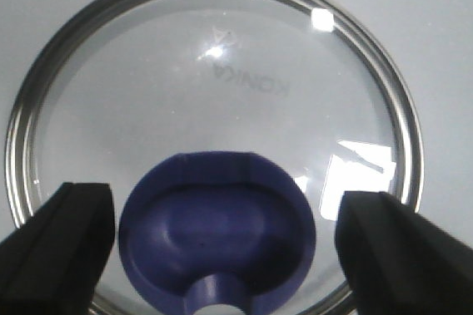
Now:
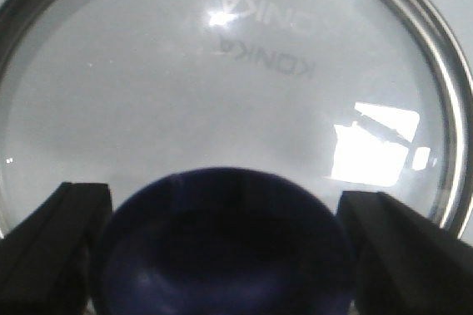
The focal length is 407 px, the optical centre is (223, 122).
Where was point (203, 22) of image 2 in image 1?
[199, 51]
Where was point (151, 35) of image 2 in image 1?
[159, 63]
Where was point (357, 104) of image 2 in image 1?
[325, 117]
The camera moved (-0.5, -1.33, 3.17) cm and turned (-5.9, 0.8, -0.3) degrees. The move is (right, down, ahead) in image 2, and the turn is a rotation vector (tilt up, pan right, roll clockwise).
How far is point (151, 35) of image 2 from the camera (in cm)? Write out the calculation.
Match in image 1: (159, 63)
Lens distortion: small
Corrected for the turn = (159, 63) rotated by (5.9, -0.8, 0.3) degrees = (152, 19)
Disparity in y = 19 - 35 = -16 px
Pixels from centre = 19 - 122 = -103 px
Depth = (focal length × move down - pixels from centre × move ahead) / disparity = (407 × (-1.33) - (-103) × 3.17) / (-16) = (-541.31 - (-326.51)) / (-16) = -214.8 / (-16) = 13.4 cm
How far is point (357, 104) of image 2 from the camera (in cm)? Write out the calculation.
Match in image 1: (325, 117)
Lens distortion: small
Corrected for the turn = (325, 117) rotated by (5.9, -0.8, 0.3) degrees = (320, 75)
Disparity in x = 320 - 357 = -37 px
Pixels from centre = 320 - 223 = 97 px
Depth = (focal length × move right - pixels from centre × move ahead) / disparity = (407 × (-0.5) - 97 × 3.17) / (-37) = (-203.5 - 307.49) / (-37) = -510.99 / (-37) = 13.8 cm
